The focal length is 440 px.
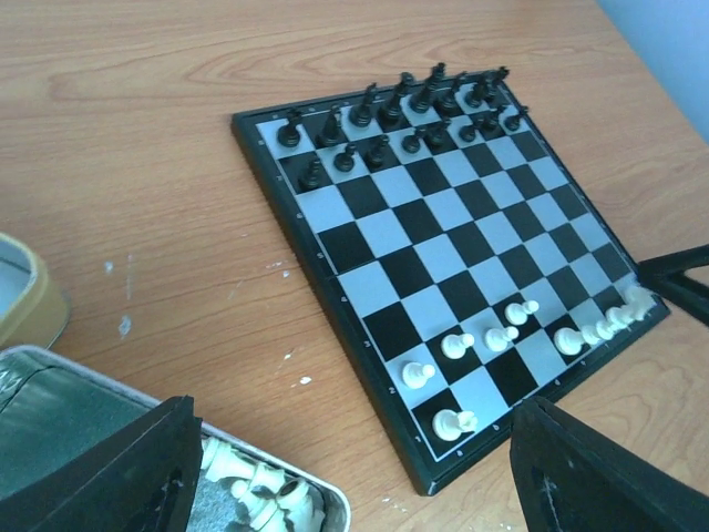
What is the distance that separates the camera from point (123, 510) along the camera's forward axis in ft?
0.226

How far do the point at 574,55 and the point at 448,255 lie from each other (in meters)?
0.388

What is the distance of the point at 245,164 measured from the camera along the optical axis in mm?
317

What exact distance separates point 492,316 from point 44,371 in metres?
0.274

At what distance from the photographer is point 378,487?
0.253 m

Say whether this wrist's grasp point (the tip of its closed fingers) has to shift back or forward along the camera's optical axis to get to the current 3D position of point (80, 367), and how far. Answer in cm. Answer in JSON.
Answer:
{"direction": "forward", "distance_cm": 9.3}

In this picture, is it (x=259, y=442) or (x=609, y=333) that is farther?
(x=609, y=333)

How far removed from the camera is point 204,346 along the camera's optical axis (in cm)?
25.6

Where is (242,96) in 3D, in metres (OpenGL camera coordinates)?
(-0.086, 0.135, -0.342)

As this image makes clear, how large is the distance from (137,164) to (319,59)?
191 mm

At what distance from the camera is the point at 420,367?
26.1cm

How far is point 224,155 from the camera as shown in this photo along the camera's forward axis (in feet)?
1.031

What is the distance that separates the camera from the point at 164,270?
267 mm

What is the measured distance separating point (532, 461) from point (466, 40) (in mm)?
488

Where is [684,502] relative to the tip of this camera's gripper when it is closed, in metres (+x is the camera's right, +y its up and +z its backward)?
(0.041, 0.005, 0.040)

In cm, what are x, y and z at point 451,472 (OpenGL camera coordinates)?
(5.9, -12.1, -25.3)

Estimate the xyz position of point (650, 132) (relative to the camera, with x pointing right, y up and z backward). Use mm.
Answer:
(359, 161, -512)

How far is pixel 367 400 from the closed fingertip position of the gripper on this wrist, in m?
0.184

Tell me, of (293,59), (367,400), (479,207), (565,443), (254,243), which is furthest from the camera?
(293,59)

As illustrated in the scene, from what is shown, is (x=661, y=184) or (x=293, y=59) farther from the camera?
(x=661, y=184)

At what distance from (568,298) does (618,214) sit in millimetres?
154

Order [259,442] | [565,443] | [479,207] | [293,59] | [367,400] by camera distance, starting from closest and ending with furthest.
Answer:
[565,443]
[259,442]
[367,400]
[479,207]
[293,59]

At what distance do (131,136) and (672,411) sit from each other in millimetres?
464

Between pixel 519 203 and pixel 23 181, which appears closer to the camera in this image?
pixel 23 181

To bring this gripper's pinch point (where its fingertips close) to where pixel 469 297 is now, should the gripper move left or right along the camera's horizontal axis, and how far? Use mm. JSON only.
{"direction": "right", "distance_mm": 83}

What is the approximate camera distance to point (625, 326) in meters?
0.338

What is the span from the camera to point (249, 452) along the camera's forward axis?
21.3 cm
